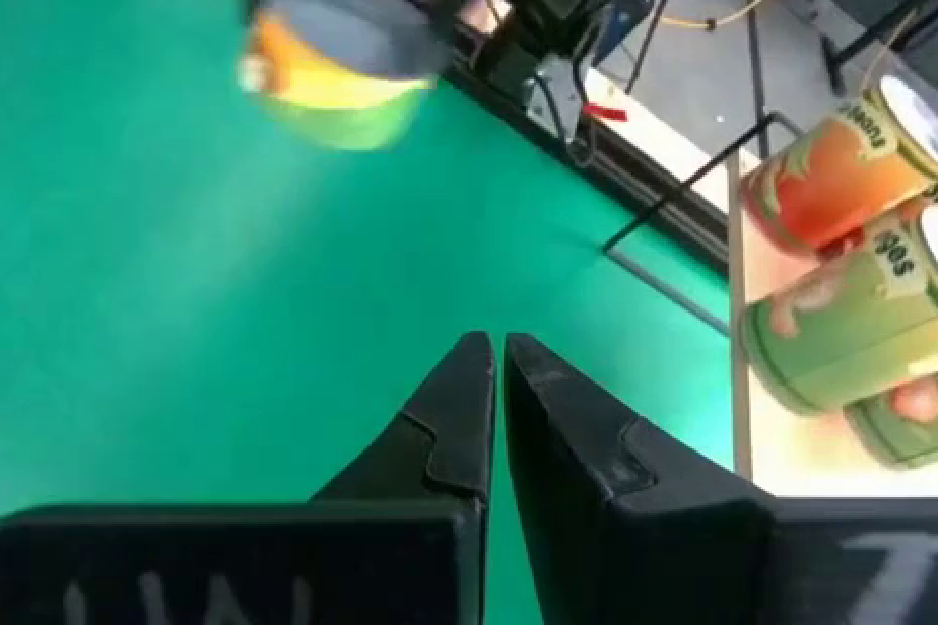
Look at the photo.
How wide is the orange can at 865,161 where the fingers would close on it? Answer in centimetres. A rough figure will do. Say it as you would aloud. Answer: Six centimetres.
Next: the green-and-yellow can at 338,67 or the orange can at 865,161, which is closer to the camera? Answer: The green-and-yellow can.
